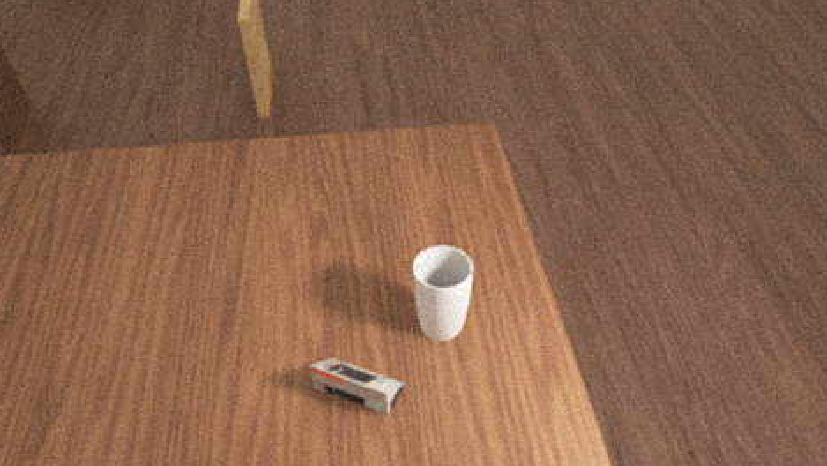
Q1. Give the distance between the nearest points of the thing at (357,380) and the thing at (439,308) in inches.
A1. 3 inches.

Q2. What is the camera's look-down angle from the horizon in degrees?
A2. 44°.

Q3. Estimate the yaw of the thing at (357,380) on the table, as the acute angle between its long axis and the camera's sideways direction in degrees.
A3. 24°.

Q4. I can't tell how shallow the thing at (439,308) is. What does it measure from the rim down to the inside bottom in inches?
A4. 5 inches.

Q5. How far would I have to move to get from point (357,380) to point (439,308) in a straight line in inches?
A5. 6 inches.

